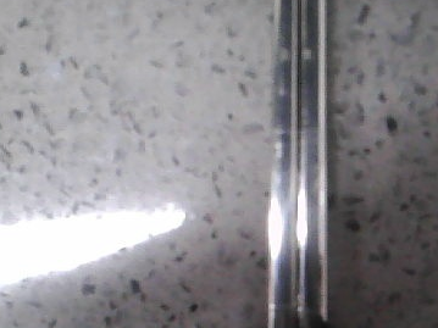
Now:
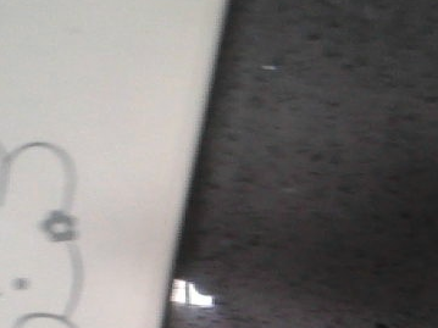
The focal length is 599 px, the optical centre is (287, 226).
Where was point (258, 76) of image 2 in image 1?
out of view
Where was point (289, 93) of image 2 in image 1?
out of view
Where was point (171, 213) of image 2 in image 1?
out of view
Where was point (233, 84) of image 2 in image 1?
out of view
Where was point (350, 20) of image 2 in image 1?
out of view
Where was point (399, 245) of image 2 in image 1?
out of view
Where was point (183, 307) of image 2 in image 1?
out of view
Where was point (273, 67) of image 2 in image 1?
out of view
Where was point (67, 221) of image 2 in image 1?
out of view
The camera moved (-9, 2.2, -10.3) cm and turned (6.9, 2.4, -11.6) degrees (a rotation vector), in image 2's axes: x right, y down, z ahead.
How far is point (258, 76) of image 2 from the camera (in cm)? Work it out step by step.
In image 1: out of view, so can't triangulate
Estimated depth ≈ 20.8 cm
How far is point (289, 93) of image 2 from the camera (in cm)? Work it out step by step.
In image 1: out of view, so can't triangulate
Estimated depth ≈ 20.9 cm
